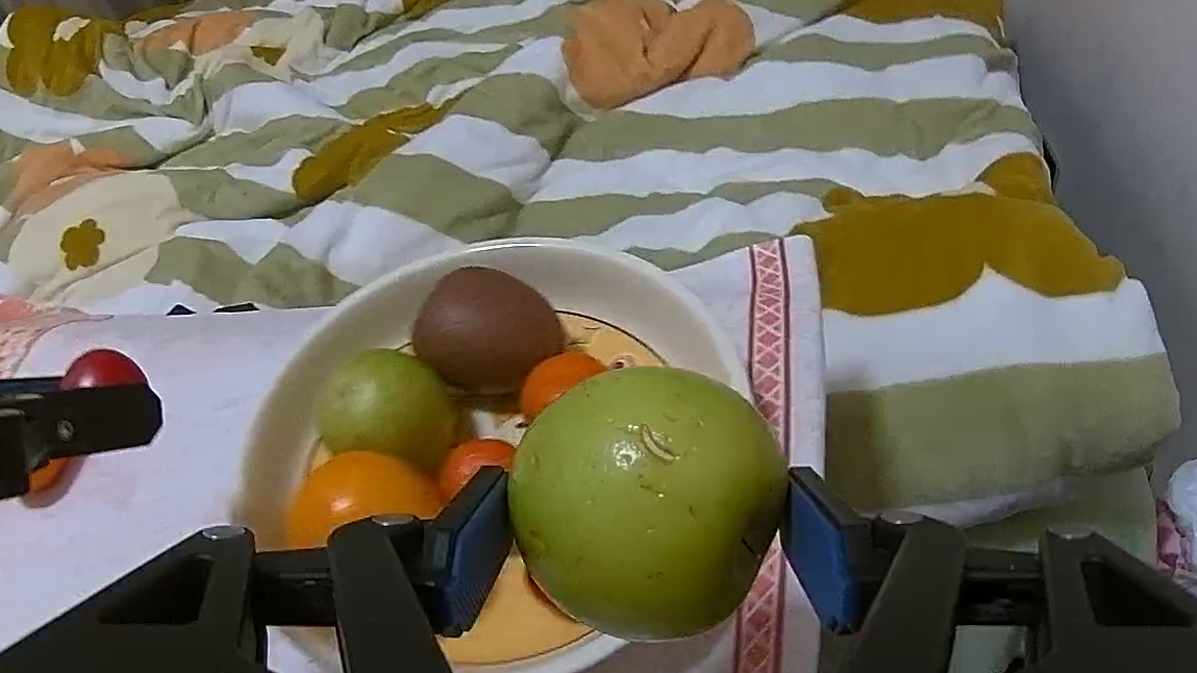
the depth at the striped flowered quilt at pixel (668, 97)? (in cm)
About 81.5 cm from the camera.

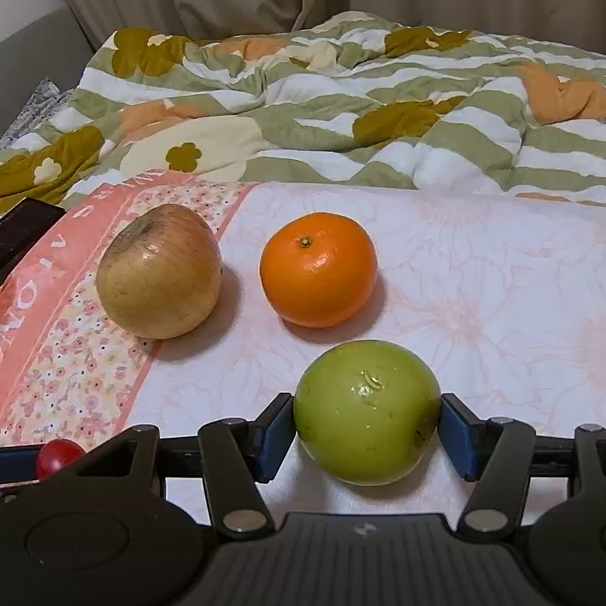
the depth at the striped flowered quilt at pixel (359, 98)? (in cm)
About 69.6 cm from the camera.

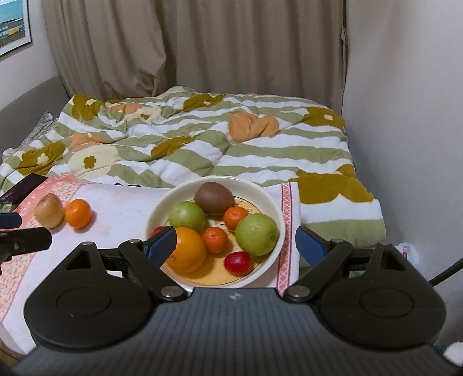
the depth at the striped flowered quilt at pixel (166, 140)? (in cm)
About 87.6 cm from the camera.

